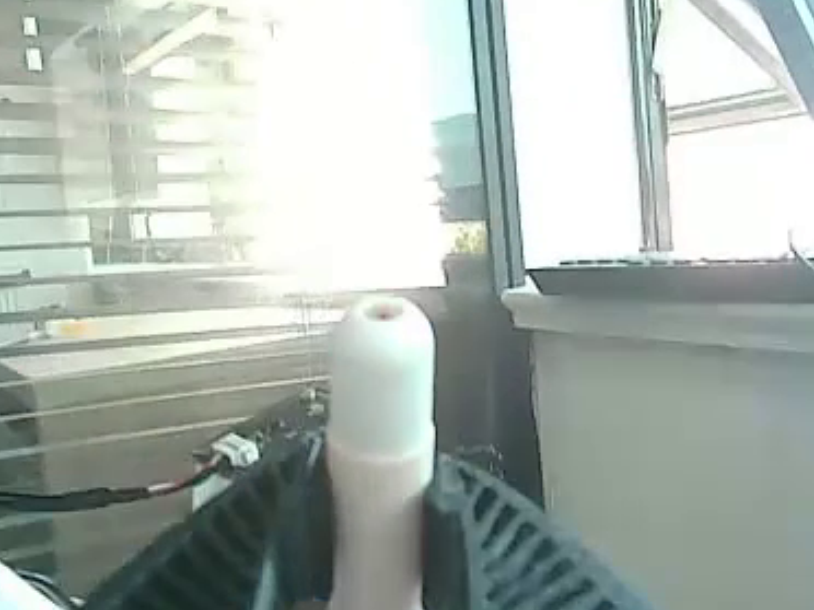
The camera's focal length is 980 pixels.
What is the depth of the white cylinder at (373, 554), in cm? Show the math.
Actual span ≈ 1.1 cm
Edges: (335, 554), (421, 554)
Apparent span = 421 - 335 = 86 px
Depth = focal length * actual span / apparent span = 980 * 1.1 / 86 = 12.5 cm
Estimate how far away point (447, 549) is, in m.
0.115
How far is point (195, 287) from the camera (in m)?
0.718
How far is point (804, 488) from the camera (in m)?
0.594
